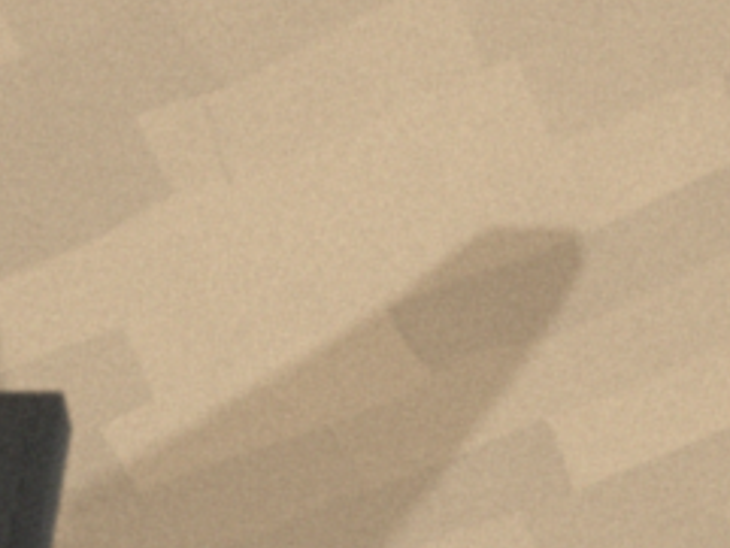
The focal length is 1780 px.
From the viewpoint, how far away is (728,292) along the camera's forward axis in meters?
0.181

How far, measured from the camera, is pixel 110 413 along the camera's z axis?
0.599ft

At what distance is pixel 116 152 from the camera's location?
0.555ft

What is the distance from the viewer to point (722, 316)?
0.182m

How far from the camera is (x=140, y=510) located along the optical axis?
0.619 ft

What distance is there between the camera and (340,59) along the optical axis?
0.166 m
